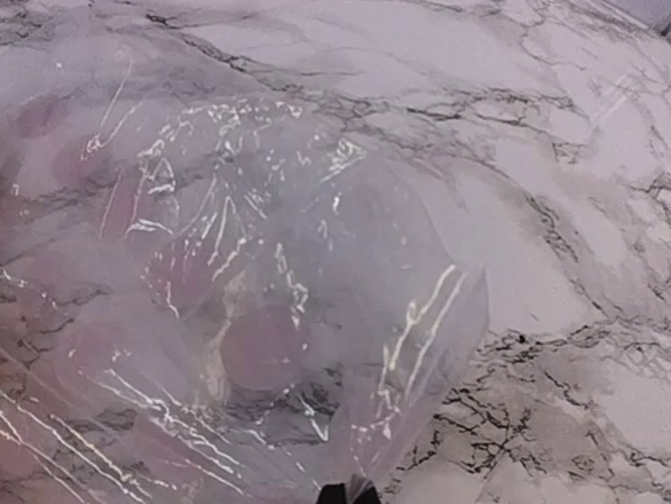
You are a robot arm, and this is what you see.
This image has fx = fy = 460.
What's the distance to pixel (79, 103) from the camera position, in mm? Digits only. Answer: 187
Range to pixel (381, 468), in mm? Digits only. Answer: 154
Tell me the distance between pixel (381, 468) and pixel (618, 262). Give it in mm. Digits only. Answer: 167
Figure out whether pixel (618, 262) or pixel (186, 455) is nearer the camera. Answer: pixel (186, 455)
